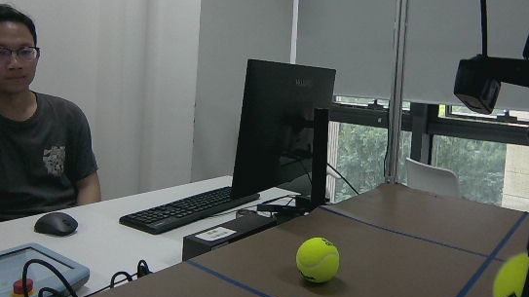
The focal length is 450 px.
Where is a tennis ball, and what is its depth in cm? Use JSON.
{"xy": [317, 253], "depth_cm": 69.9}
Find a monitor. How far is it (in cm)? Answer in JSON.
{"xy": [283, 94], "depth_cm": 115.5}
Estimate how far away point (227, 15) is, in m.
2.545
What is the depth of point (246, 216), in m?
1.122
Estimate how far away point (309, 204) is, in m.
1.399
